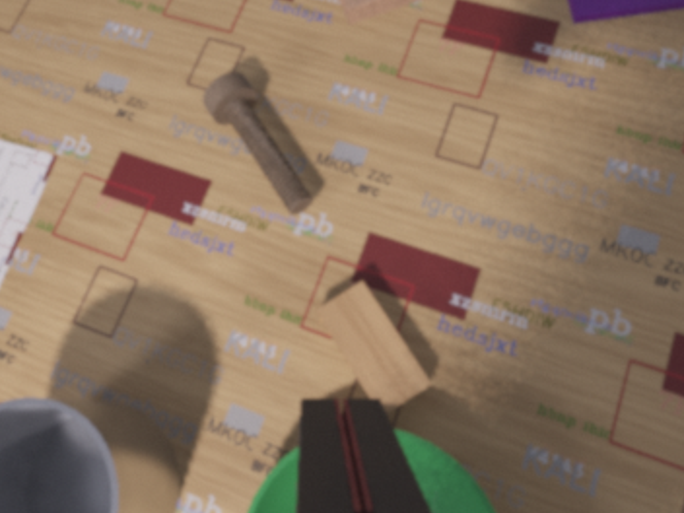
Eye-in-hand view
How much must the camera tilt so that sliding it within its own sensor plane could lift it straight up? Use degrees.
74 degrees
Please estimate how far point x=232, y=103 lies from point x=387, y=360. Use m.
0.171m
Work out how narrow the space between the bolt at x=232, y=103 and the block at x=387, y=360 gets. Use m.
0.054m
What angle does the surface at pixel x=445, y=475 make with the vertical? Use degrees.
34 degrees
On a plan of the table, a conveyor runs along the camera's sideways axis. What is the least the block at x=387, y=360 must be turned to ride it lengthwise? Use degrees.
58 degrees
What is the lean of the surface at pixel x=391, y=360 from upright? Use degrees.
90 degrees
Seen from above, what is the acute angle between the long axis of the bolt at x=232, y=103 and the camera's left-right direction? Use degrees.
57 degrees
